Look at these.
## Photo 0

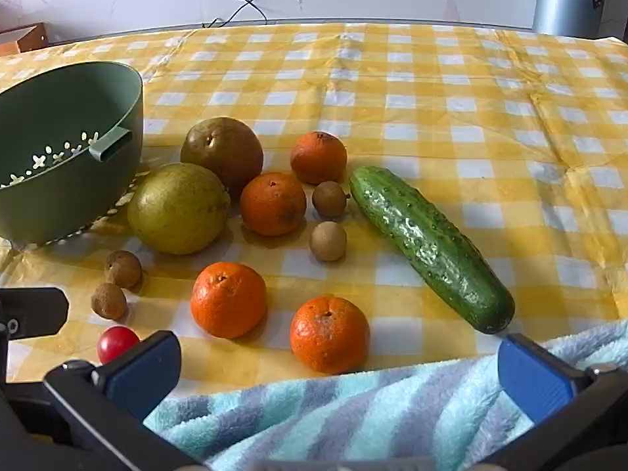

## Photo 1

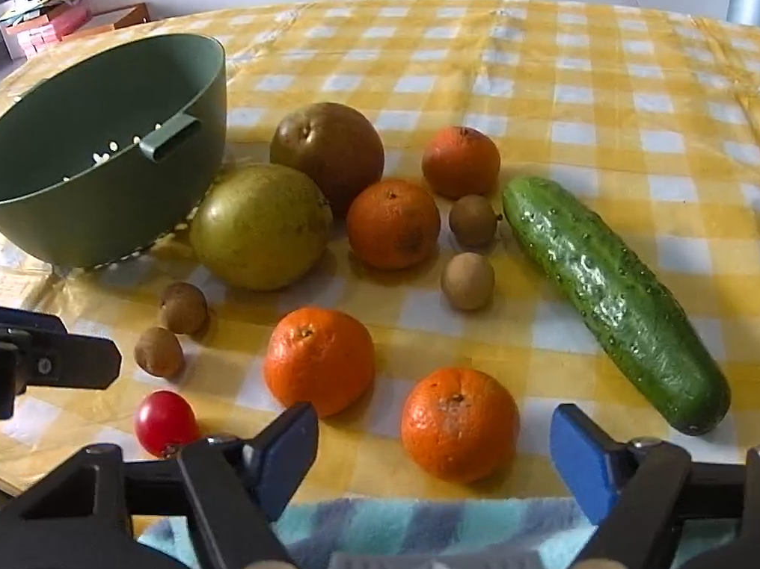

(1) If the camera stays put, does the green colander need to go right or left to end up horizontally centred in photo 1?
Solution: right
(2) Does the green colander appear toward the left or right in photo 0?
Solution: left
